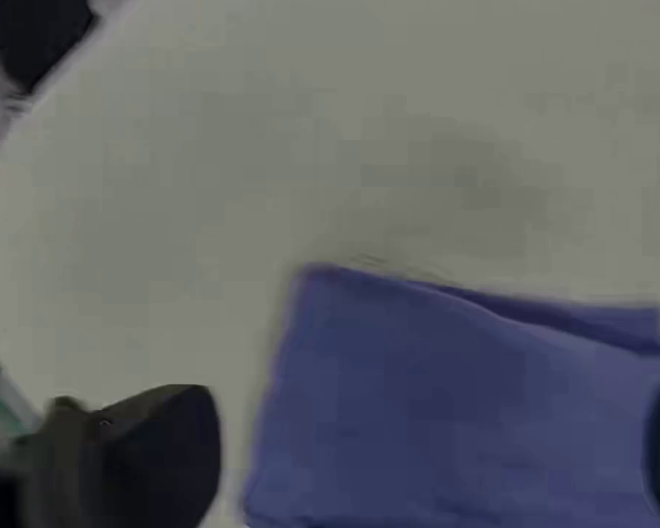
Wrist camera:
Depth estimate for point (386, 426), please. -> 24.4 cm
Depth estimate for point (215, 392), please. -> 28.5 cm
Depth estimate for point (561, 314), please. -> 25.3 cm
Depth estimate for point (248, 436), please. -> 27.2 cm
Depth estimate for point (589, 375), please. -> 22.9 cm
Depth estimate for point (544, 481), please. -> 21.6 cm
